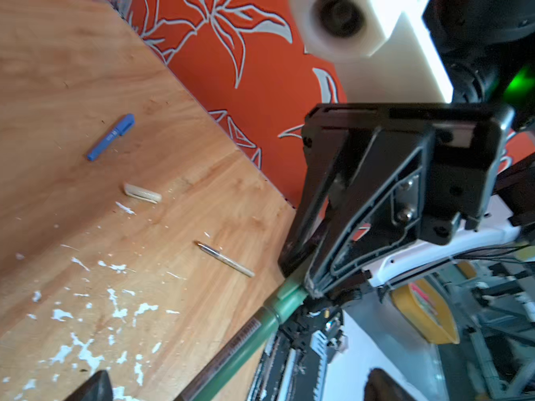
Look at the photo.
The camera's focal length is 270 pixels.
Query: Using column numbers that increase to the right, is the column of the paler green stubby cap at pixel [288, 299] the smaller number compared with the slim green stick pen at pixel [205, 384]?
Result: no
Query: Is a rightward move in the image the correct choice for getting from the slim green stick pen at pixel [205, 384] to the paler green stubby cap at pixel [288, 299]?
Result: yes
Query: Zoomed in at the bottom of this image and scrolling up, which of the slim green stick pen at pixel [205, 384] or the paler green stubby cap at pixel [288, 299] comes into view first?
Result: the slim green stick pen
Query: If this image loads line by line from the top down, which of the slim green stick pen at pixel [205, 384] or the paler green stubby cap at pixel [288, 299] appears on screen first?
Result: the paler green stubby cap
